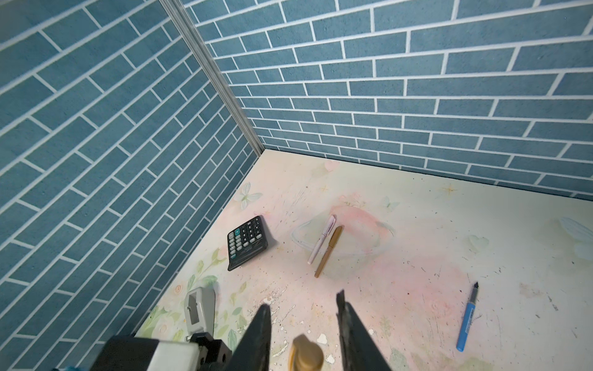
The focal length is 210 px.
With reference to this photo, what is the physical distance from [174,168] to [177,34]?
349mm

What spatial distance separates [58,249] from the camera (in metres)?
0.47

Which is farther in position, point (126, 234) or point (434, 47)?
point (126, 234)

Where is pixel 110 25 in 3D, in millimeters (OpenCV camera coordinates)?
(-425, -351, 466)

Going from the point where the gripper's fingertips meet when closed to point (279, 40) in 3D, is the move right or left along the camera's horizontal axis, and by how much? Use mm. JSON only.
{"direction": "left", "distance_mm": 52}

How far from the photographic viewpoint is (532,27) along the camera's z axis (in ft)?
0.97

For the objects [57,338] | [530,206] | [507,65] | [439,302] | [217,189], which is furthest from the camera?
[217,189]

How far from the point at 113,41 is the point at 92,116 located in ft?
0.55

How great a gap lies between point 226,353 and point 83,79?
1.968 feet

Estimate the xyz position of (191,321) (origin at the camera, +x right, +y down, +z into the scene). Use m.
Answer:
(-0.275, 0.294, 0.516)

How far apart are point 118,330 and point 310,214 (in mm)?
636

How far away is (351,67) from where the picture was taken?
459mm

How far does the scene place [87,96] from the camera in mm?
458

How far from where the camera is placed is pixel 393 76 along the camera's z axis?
432 mm

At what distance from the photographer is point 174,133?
0.62 meters

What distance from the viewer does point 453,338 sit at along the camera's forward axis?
37.7cm

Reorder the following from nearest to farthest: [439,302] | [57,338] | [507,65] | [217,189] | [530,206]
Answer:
[507,65] < [439,302] < [530,206] < [57,338] < [217,189]

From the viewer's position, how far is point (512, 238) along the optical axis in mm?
433

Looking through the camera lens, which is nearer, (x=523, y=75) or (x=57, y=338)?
(x=523, y=75)

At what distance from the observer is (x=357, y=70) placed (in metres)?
0.46

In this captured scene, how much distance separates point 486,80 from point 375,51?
0.20 metres

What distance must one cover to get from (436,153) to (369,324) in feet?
1.34

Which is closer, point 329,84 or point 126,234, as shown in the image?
point 329,84

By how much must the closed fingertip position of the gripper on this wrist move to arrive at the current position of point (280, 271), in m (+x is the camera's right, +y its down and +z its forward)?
(-0.055, 0.141, 0.459)

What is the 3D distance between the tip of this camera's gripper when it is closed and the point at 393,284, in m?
0.43

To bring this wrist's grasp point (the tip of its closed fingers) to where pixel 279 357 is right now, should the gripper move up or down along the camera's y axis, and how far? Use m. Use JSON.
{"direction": "down", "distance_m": 0.275}

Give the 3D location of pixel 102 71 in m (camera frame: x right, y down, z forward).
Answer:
(-0.448, -0.259, 0.470)
